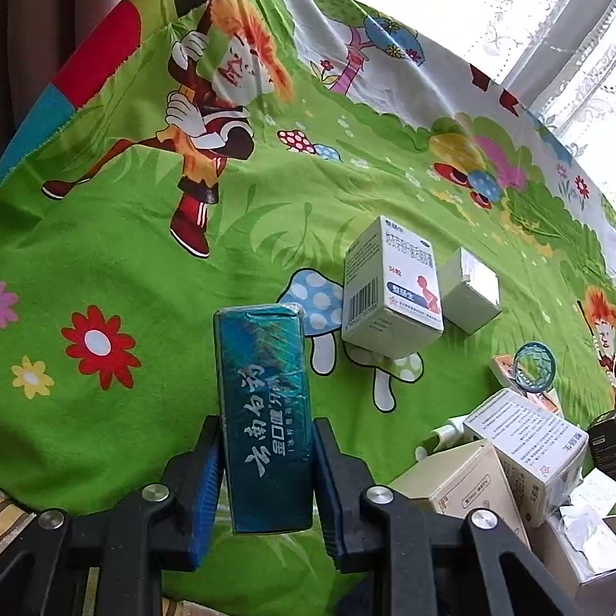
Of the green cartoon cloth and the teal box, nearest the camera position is the teal box.
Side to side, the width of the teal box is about 2.6 centimeters.
